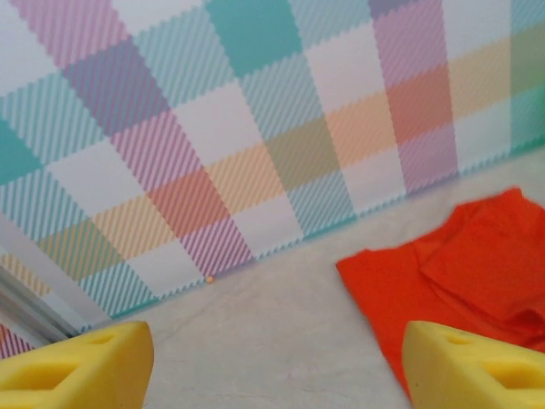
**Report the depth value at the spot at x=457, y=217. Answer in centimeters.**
approximately 46 centimetres

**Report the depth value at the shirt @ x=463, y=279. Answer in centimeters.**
approximately 39 centimetres

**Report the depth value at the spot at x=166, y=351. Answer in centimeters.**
approximately 48 centimetres

